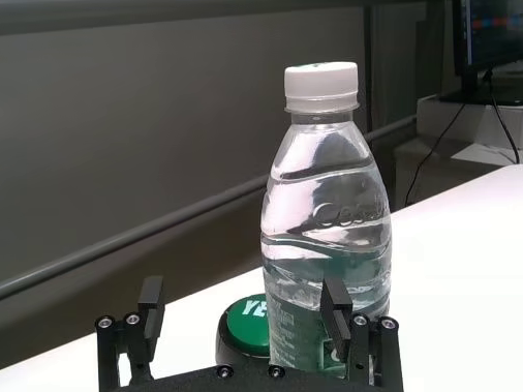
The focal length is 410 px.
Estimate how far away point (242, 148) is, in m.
0.998
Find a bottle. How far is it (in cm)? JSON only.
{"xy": [328, 230], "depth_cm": 17.0}
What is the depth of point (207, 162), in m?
0.941
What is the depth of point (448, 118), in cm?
104.9
